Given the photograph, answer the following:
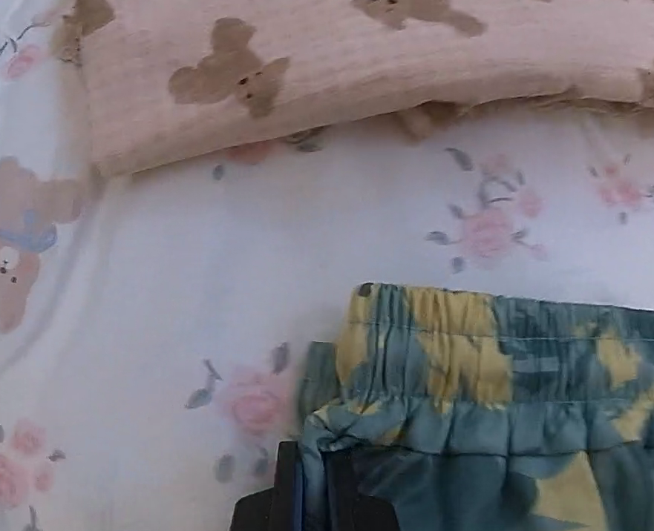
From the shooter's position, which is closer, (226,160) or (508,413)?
(508,413)

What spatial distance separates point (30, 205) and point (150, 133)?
7.1 cm

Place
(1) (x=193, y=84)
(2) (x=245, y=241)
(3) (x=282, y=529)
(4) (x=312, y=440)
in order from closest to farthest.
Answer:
(3) (x=282, y=529), (4) (x=312, y=440), (1) (x=193, y=84), (2) (x=245, y=241)

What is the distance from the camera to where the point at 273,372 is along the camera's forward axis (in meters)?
0.151

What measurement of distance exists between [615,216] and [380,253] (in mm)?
127

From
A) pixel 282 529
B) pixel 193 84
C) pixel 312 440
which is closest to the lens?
pixel 282 529

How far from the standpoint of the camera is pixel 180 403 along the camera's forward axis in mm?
143

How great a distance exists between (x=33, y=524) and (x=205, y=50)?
172mm

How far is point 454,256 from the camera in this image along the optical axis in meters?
0.177

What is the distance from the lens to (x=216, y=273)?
163 mm

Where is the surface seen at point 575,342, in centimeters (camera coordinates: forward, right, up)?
(12.8, 7.7, -2.0)

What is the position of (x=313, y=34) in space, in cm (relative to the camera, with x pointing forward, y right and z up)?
(14.5, -0.4, 8.0)

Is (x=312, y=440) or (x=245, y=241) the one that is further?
(x=245, y=241)

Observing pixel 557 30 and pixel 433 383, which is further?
pixel 557 30

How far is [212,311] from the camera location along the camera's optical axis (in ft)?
0.515

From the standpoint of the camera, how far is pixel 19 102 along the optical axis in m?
0.182

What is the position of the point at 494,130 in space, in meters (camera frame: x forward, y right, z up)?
(0.206, 0.078, 0.066)

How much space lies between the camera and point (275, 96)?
0.142m

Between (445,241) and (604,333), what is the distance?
7.2cm

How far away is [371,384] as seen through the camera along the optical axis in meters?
0.121

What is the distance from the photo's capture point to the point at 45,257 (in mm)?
157

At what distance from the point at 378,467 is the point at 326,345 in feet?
0.149

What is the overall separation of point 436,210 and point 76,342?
0.146 metres
